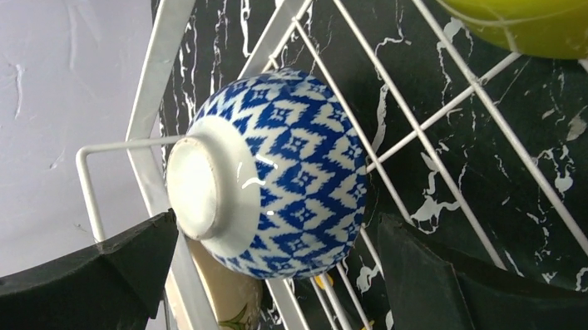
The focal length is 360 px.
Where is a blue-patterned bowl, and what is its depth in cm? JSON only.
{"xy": [267, 171], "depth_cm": 15.0}
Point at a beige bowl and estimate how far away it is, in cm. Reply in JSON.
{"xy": [232, 288], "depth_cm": 30.0}
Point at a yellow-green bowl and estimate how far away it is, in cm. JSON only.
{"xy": [555, 17], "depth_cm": 8.1}
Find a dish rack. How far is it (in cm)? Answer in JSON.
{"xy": [259, 59], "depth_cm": 19.9}
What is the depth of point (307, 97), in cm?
16.3
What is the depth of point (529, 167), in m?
0.152
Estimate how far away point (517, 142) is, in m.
0.154
